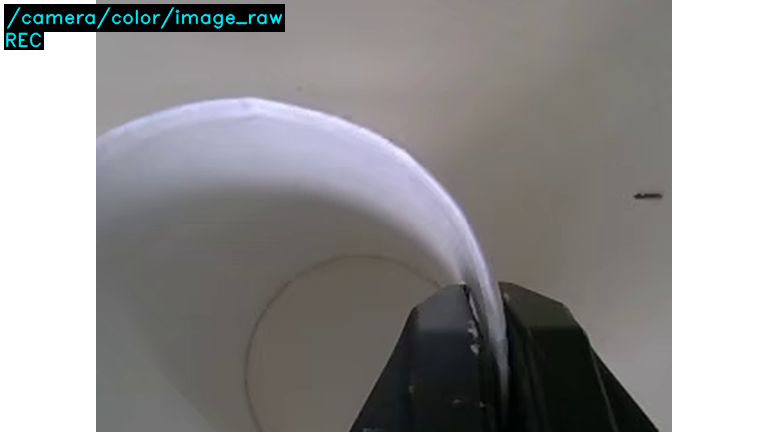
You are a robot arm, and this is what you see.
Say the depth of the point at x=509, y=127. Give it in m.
It's 0.18 m away.
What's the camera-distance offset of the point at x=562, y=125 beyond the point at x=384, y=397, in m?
Looks like 0.11 m.
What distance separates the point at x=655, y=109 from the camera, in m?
I'd say 0.17 m.
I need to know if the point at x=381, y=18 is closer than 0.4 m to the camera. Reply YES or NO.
YES.
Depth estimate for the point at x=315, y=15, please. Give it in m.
Estimated at 0.19 m.
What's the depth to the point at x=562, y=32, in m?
It's 0.18 m away.
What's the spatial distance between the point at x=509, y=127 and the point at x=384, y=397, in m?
My estimate is 0.12 m.
